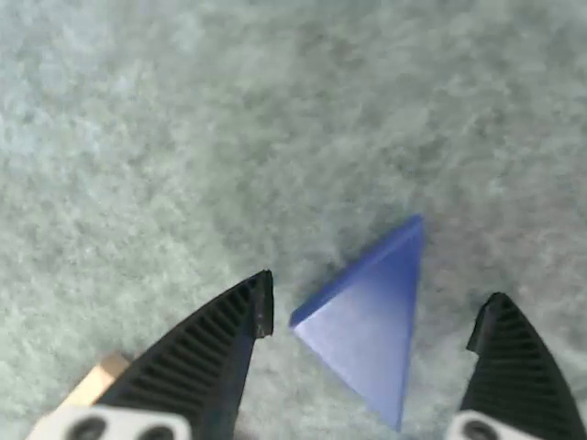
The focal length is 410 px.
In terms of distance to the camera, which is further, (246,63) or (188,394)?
(246,63)

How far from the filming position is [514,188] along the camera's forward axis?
0.12m

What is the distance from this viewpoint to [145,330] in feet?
0.47

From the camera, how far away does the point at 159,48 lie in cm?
12.0

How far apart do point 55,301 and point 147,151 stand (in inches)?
2.57

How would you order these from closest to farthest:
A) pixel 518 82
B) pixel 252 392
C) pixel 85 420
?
pixel 85 420, pixel 518 82, pixel 252 392

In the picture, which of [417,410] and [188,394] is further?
[417,410]

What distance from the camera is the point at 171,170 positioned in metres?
0.13

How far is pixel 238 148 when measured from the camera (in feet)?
0.41

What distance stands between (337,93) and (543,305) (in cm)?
8.7

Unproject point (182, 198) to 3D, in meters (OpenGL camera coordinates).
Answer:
(-0.037, 0.007, -0.130)

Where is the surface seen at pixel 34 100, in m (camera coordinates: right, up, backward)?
(-0.084, 0.038, -0.129)

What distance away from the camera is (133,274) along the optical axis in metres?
0.14

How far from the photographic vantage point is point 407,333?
126mm

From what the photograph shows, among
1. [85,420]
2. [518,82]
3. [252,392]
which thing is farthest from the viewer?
[252,392]

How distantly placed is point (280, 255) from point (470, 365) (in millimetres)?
69

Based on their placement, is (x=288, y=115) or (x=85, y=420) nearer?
(x=85, y=420)

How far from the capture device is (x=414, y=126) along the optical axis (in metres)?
0.12

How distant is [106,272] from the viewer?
5.53 inches

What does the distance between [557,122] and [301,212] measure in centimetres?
7.4

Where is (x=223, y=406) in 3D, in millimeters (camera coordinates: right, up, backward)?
(-17, -40, -89)

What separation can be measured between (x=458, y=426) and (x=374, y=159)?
0.234ft

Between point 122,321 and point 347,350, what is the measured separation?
78mm
